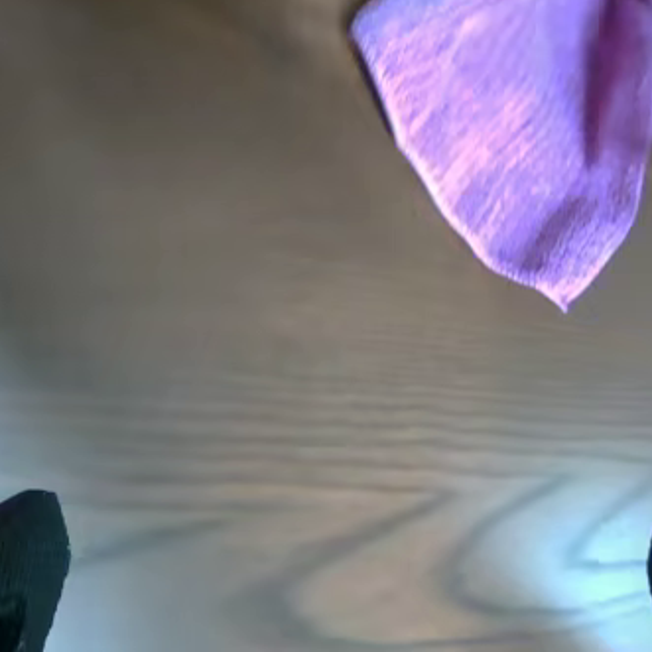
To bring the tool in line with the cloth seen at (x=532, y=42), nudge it right.
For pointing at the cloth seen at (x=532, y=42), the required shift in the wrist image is up.
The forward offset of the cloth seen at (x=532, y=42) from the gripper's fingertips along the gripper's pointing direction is 25.8 centimetres.
